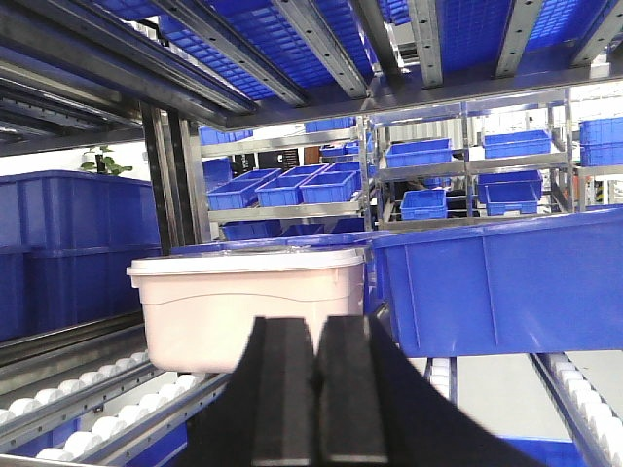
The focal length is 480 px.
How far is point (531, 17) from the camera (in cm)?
76.3
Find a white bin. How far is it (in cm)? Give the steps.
Location: (243, 303)
Endpoints: (145, 320), (363, 295)
Size in pixels = sqrt((363 - 145)^2 + (320 - 295)^2) = 219 px
Real size: about 29.1 cm
Distance from the camera = focal length * real size / size in pixels = 480 * 29.1 / 219 = 63.8 cm
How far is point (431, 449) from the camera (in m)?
0.07
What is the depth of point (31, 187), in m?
0.93
